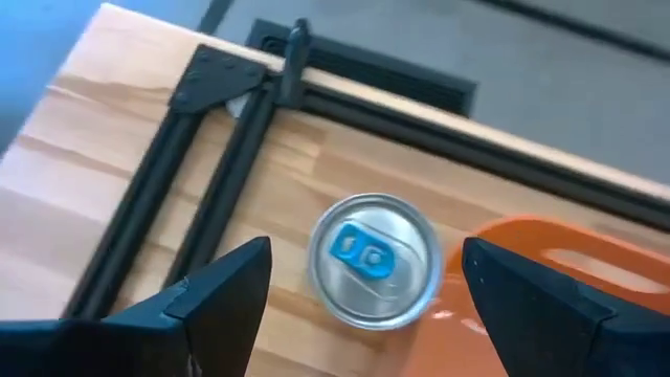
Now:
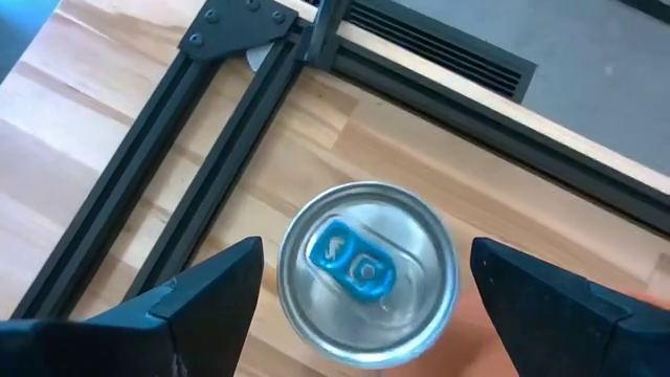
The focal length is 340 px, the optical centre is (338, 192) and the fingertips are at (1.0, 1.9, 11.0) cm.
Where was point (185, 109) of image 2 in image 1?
[179, 157]
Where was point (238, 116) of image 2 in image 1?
[227, 157]
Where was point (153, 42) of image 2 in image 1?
[142, 103]
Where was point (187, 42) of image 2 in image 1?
[176, 100]
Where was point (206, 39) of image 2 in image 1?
[192, 95]
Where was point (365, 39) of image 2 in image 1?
[328, 80]
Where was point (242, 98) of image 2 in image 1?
[228, 141]
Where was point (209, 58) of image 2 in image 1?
[196, 111]
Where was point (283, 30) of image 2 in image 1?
[257, 81]
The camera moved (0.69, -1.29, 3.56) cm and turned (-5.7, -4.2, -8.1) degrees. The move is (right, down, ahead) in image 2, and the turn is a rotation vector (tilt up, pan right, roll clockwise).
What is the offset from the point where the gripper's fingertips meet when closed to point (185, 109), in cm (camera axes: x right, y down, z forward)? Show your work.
Match in image 1: (179, 157)
Lens distortion: small
With the camera's turn undone = (179, 157) rotated by (5.7, 4.2, 8.1) degrees = (215, 104)
Parallax in x = 215 - 185 = 30 px
Pixels from centre = 215 - 338 = -123 px
Depth = (focal length · move right - pixels from centre · move ahead) / parallax = (340 · 0.69 - (-123) · 3.56) / 30 = (234.6 - (-437.88)) / 30 = 672.48 / 30 = 22.4 cm
Right of the camera = (x - centre x) · depth / focal length = (185 - 338) · 22.4 / 340 = -10.1 cm
Down from the camera = (y - centre y) · depth / focal length = (109 - 192) · 22.4 / 340 = -5.5 cm
Offset = (right, down, depth) - fingertips = (-10.1, -5.5, 22.4) - (1.0, 1.9, 11.0) = (-11.1, -7.4, 11.4) cm
Between the fingers? no
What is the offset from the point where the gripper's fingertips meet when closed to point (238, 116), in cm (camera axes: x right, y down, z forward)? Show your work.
Match in image 1: (227, 157)
Lens distortion: small
With the camera's turn undone = (227, 157) rotated by (5.7, 4.2, 8.1) degrees = (261, 110)
Parallax in x = 261 - 238 = 23 px
Pixels from centre = 261 - 338 = -77 px
Depth = (focal length · move right - pixels from centre · move ahead) / parallax = (340 · 0.69 - (-77) · 3.56) / 23 = (234.6 - (-274.12)) / 23 = 508.72 / 23 = 22.1 cm
Right of the camera = (x - centre x) · depth / focal length = (238 - 338) · 22.1 / 340 = -6.5 cm
Down from the camera = (y - centre y) · depth / focal length = (116 - 192) · 22.1 / 340 = -4.9 cm
Offset = (right, down, depth) - fingertips = (-6.5, -4.9, 22.1) - (1.0, 1.9, 11.0) = (-7.5, -6.8, 11.1) cm
Between the fingers? no
